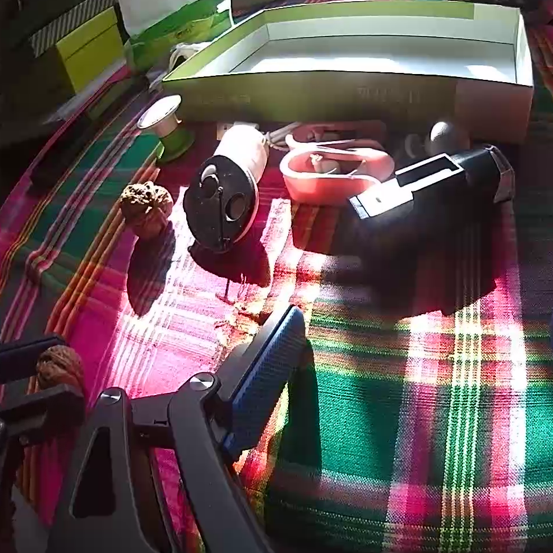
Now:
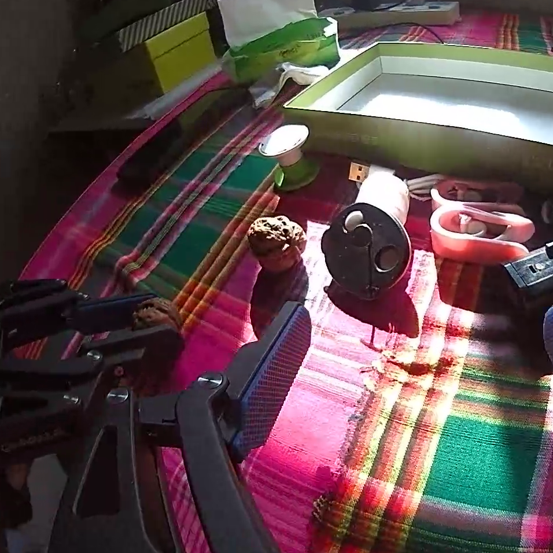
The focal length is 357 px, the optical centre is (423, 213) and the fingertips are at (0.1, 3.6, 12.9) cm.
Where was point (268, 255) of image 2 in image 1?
[134, 220]
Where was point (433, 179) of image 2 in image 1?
[292, 126]
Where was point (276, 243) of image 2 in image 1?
[140, 206]
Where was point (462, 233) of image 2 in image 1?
[312, 173]
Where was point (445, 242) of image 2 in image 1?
[298, 186]
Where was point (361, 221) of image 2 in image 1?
[212, 172]
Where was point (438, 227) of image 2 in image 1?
[287, 170]
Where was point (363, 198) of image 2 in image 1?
[219, 151]
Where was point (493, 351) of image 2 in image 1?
[345, 295]
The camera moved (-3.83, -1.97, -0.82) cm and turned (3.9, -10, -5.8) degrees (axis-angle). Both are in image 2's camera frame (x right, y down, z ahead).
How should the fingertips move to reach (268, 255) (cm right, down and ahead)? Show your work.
Match in image 1: (134, 220)
Lens distortion: too large to triangulate
Estimated depth ≈ 15.7 cm
Right of the camera ≈ -7.3 cm
Down from the camera ≈ 2.0 cm
Offset = (right, down, depth) - fingertips = (-7.3, 2.0, 15.7) - (0.1, 3.6, 12.9) = (-7.4, -1.6, 2.8) cm
Is that point where the fingertips would close? no
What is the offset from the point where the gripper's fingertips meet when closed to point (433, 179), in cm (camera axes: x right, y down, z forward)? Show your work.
Match in image 1: (292, 126)
Lens distortion: too large to triangulate
Estimated depth ≈ 19.8 cm
Right of the camera = (x - centre x) * depth / focal length = (433 - 423) * 19.8 / 357 = 0.6 cm
Down from the camera = (y - centre y) * depth / focal length = (179 - 213) * 19.8 / 357 = -1.9 cm
Offset = (right, down, depth) - fingertips = (0.6, -1.9, 19.8) - (0.1, 3.6, 12.9) = (0.5, -5.5, 6.9) cm
Is that point where the fingertips would close? no
